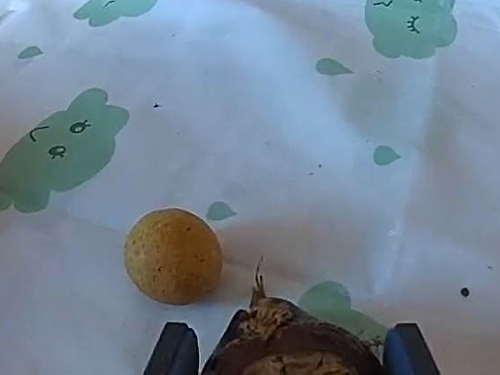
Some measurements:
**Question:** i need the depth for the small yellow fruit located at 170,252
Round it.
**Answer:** 14 cm.

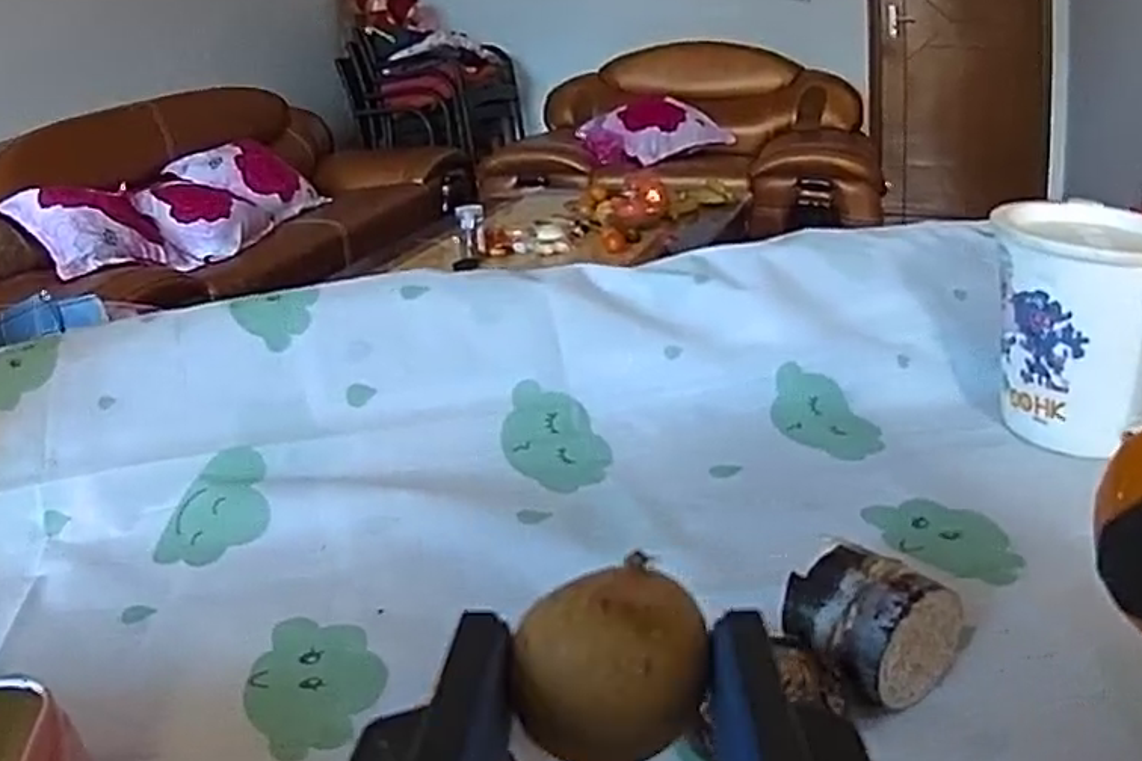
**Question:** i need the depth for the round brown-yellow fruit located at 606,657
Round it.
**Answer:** 11 cm.

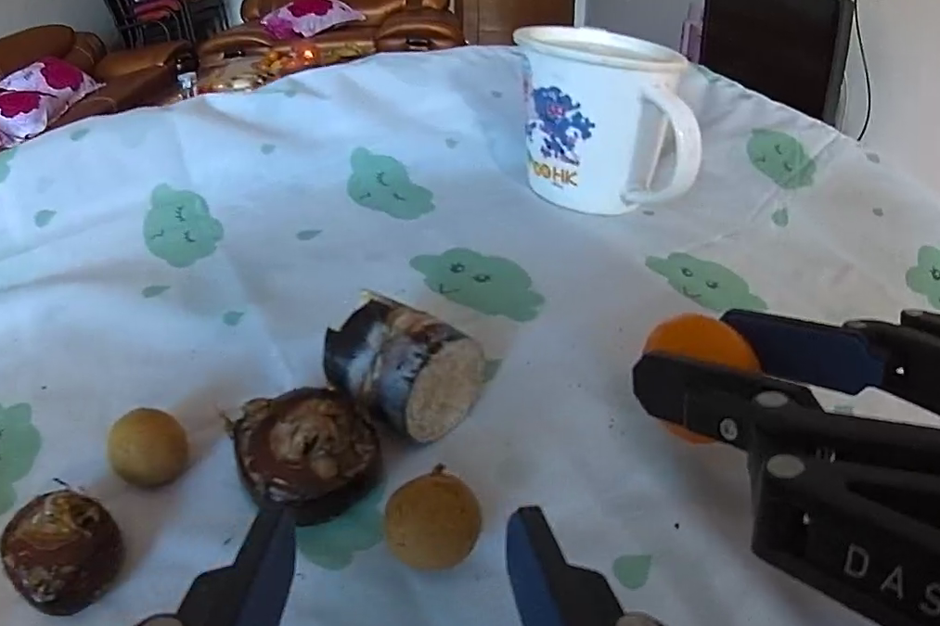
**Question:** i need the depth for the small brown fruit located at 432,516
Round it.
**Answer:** 14 cm.

